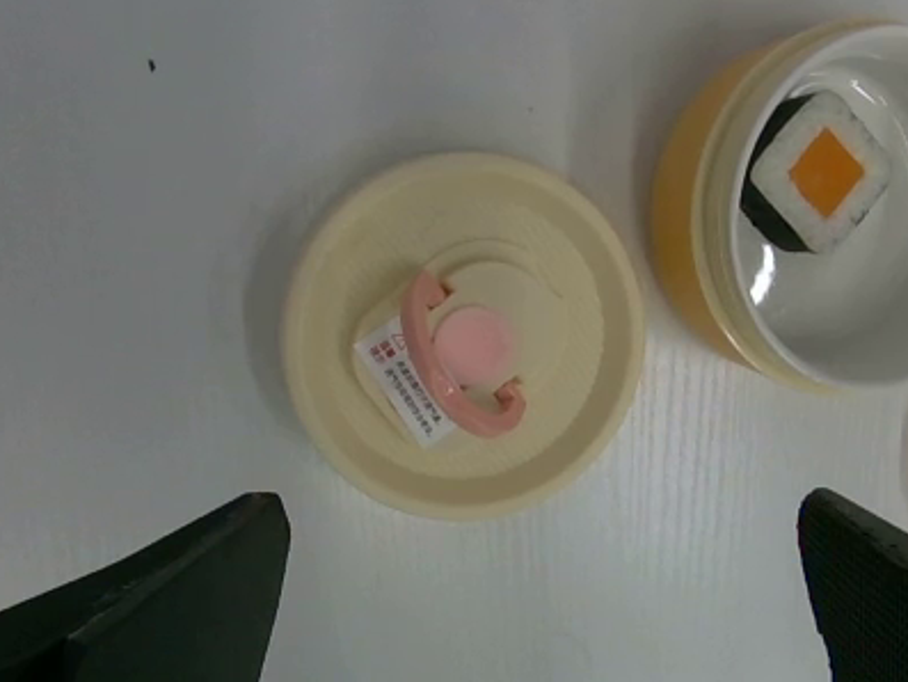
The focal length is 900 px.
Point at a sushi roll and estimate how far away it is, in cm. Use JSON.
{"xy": [819, 170], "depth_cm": 27.8}
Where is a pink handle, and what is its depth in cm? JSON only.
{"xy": [421, 296], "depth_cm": 26.2}
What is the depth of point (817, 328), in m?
0.313
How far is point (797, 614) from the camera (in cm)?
35.6
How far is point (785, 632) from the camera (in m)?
0.356
